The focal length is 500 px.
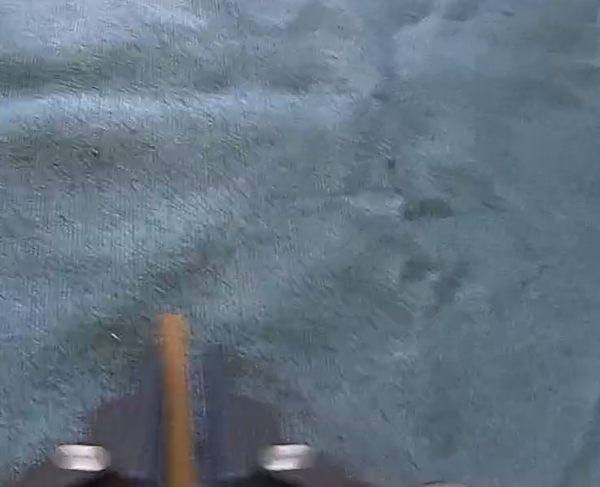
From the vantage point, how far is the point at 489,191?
0.173m

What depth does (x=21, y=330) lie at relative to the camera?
4.53 inches

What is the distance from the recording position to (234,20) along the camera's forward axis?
169 millimetres

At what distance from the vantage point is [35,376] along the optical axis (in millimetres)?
112

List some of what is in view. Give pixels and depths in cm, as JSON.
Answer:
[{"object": "towel", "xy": [108, 98], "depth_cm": 14.5}]

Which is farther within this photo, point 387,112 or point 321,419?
point 387,112

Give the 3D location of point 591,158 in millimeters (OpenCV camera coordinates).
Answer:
(137, -37, 199)

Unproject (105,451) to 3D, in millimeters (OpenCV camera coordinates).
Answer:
(-33, 38, 78)

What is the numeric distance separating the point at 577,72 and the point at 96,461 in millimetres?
264

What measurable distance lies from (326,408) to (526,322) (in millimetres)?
79

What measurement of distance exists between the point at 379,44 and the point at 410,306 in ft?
0.335

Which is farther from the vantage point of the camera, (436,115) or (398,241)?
(436,115)

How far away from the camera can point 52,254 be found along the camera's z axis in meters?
0.124

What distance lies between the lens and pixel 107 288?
4.95 inches

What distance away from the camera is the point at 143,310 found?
12.7cm

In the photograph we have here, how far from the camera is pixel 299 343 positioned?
0.445 ft

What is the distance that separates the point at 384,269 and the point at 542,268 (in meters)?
0.067

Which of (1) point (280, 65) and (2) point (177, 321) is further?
(1) point (280, 65)
